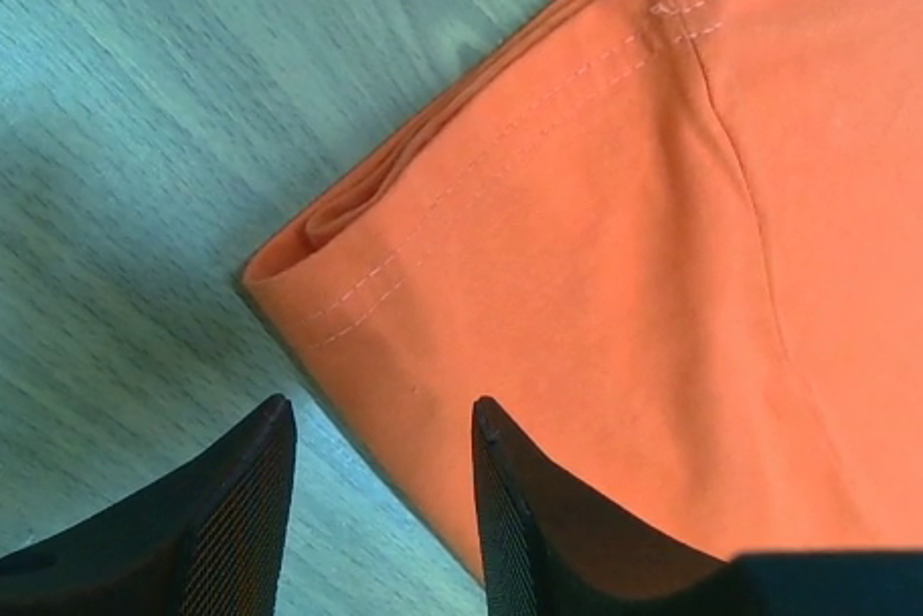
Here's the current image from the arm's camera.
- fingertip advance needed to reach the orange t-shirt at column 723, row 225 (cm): 8
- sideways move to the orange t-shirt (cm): right: 9
